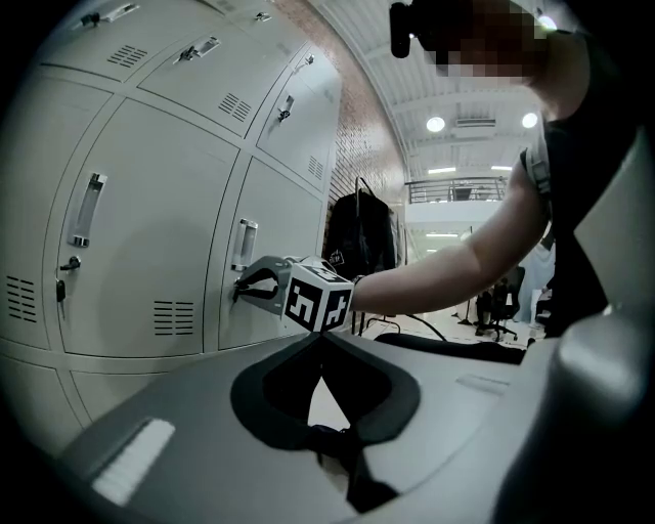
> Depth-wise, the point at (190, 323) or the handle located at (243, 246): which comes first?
The point at (190, 323) is closest.
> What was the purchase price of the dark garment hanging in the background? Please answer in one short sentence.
The price of the garment cannot be determined from the photo.
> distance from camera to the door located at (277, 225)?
The camera is 36.9 cm from the door located at (277, 225).
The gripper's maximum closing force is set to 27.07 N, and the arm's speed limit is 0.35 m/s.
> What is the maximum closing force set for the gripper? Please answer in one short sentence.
The maximum closing force is set to 27.07 N.
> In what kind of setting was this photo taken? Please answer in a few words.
An indoor space with metal lockers
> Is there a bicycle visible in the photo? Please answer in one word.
No
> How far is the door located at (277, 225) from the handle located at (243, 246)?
~10.6 cm
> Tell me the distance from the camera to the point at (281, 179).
Roughly 36.9 cm from the viewpoint.
